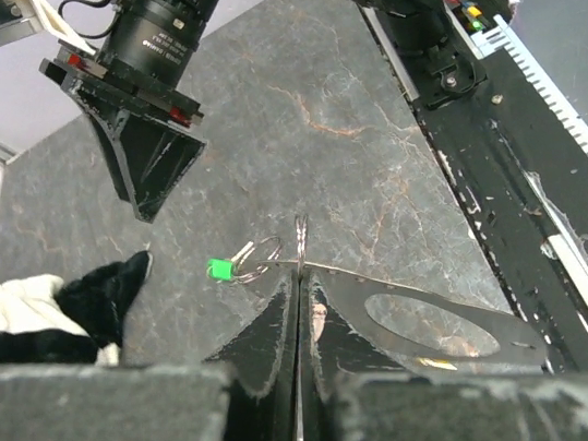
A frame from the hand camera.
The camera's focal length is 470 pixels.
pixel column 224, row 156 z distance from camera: 63.1 cm.
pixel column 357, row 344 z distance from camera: 9.0 cm.
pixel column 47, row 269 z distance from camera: 70.0 cm.
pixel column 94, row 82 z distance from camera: 29.3 cm.
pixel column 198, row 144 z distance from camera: 35.8 cm.
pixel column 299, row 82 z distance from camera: 62.8 cm.
